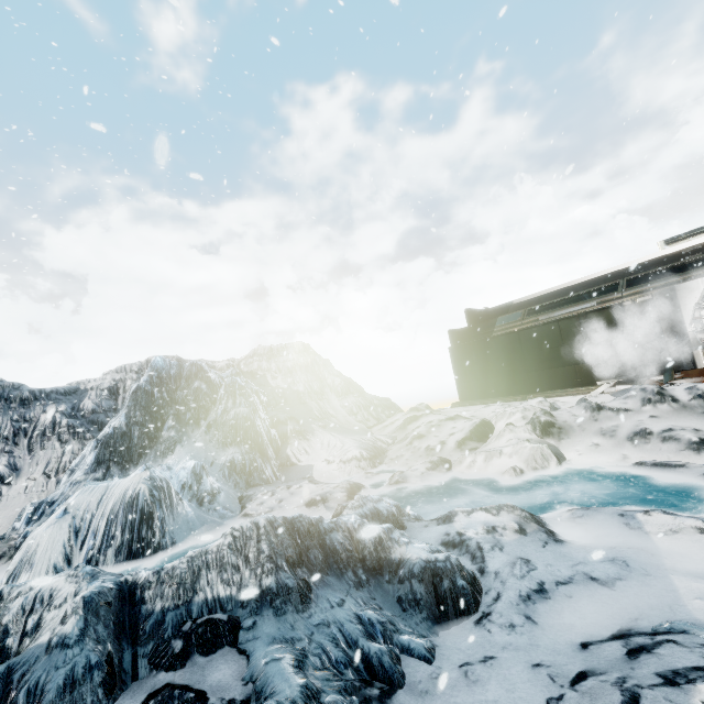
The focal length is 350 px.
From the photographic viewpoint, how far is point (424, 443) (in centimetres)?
1079

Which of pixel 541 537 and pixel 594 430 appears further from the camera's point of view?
pixel 594 430

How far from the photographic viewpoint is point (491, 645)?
289cm

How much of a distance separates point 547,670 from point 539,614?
75cm

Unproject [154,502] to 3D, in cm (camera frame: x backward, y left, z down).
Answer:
(-714, 401, 305)

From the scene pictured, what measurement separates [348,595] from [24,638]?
2572mm

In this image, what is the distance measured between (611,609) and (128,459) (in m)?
11.9

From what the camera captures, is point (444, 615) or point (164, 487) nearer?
point (444, 615)

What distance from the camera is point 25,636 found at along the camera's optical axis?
2.72 m

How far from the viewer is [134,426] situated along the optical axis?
11.7 m

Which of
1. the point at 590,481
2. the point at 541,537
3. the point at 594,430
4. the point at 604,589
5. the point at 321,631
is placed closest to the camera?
the point at 321,631

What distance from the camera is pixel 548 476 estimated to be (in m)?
7.44

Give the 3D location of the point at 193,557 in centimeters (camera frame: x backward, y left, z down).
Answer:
(-323, 146, 189)

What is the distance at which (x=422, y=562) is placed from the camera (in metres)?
3.67

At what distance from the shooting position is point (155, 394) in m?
13.2

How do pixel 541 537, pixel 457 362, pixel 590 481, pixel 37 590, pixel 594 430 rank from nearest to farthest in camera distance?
pixel 37 590 → pixel 541 537 → pixel 590 481 → pixel 594 430 → pixel 457 362

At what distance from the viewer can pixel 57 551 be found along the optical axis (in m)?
6.50

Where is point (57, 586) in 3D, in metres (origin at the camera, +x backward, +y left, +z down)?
(-3.12, 2.61, 2.08)

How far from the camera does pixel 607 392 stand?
1141cm

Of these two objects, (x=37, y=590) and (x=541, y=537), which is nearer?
(x=37, y=590)

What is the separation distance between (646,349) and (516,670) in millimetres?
12675

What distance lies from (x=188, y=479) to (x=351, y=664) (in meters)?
7.63

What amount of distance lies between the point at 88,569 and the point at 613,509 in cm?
643
